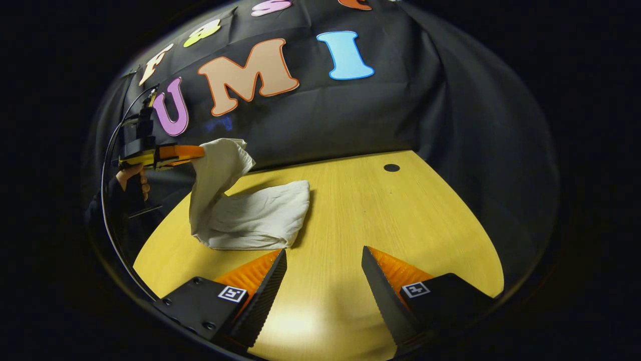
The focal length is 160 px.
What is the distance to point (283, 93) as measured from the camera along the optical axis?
18.97 inches

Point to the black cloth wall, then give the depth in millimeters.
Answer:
(400,110), 498 millimeters

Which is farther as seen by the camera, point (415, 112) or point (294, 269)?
point (415, 112)

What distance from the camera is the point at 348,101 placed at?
493 millimetres

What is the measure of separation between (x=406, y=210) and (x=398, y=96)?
1.560 feet

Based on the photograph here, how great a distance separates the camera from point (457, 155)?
0.530 meters

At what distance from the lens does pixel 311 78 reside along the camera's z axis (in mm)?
452

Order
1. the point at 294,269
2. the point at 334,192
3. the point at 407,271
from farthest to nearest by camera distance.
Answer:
the point at 334,192 → the point at 294,269 → the point at 407,271

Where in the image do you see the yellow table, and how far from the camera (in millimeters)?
(381, 215), 329 millimeters

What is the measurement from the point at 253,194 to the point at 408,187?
17.86 inches

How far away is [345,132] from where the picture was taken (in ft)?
1.839

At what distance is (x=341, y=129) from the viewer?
55.5 cm

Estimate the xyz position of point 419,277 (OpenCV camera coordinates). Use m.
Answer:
(0.068, 0.073, 0.078)

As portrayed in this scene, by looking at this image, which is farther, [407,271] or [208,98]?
[208,98]

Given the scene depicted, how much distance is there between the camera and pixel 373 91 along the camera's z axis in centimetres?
46.6

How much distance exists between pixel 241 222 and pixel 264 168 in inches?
14.93

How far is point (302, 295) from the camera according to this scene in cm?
20.2

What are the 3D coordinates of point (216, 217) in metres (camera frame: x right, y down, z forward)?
(-0.301, 0.108, 0.380)

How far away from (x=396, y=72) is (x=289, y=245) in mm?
718
